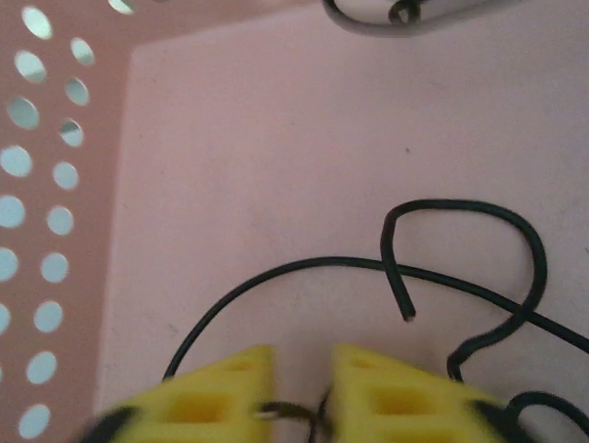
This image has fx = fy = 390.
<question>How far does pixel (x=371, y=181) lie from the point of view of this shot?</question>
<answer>Its depth is about 10.9 cm.</answer>
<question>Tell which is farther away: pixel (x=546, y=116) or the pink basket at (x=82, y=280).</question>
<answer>Probably the pink basket at (x=82, y=280).</answer>
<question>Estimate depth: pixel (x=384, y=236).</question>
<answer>Close to 10.4 cm.</answer>
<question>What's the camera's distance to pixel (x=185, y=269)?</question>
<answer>Somewhere near 12.6 cm.</answer>
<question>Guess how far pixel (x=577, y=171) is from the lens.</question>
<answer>I'd say 9.1 cm.</answer>
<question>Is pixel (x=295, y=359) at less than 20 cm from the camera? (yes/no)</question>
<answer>yes</answer>
